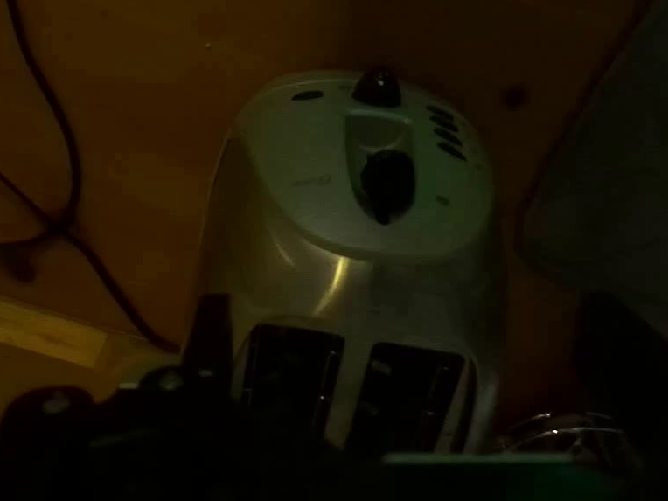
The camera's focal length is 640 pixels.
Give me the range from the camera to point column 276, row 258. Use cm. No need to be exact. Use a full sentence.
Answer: Relative to the camera, point column 276, row 258 sits at a depth of 27 cm.
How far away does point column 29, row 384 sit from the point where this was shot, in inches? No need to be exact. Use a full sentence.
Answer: The distance from the camera to point column 29, row 384 is 18 in.
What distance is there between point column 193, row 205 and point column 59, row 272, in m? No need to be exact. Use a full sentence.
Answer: Point column 193, row 205 and point column 59, row 272 are 0.12 m apart.
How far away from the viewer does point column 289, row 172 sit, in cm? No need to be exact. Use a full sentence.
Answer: From where the picture was taken, point column 289, row 172 is about 29 cm away.
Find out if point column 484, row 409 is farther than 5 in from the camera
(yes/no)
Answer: Yes
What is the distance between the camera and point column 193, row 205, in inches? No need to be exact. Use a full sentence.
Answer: Relative to the camera, point column 193, row 205 sits at a depth of 17 in.
